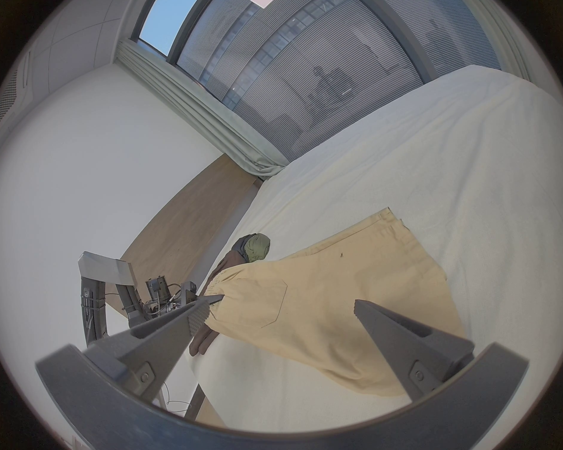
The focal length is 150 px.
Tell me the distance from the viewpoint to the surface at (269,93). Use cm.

Approximately 99.2 centimeters

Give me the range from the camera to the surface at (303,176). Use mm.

Approximately 796 millimeters

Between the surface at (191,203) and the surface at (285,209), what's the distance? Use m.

Approximately 0.736 meters

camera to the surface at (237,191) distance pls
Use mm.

Approximately 1257 millimeters

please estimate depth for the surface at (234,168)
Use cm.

Approximately 131.1 centimeters

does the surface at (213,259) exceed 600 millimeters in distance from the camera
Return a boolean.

True

